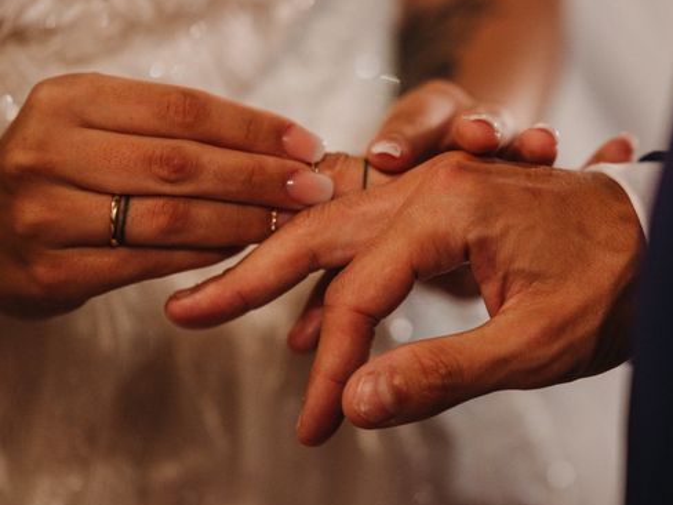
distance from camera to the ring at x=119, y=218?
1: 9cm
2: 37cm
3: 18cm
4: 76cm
2
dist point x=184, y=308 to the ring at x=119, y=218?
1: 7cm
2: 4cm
2
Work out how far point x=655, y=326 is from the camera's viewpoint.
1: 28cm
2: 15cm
1
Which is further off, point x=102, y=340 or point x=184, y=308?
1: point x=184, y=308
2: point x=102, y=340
2
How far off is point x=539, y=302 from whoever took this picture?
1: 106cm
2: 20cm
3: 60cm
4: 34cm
4
